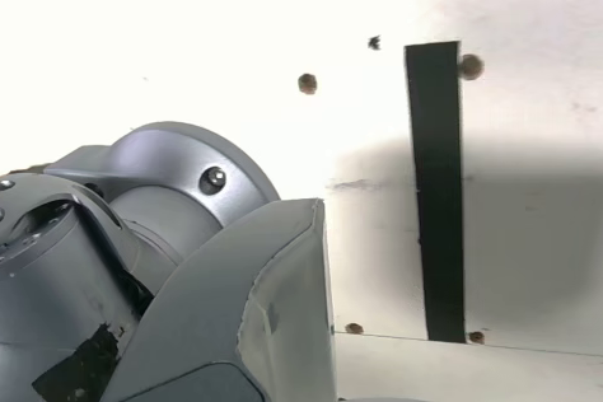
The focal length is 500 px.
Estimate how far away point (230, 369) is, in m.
0.073
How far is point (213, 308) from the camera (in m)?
0.084
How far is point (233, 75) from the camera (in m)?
0.212
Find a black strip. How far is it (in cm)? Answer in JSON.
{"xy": [440, 187], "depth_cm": 21.3}
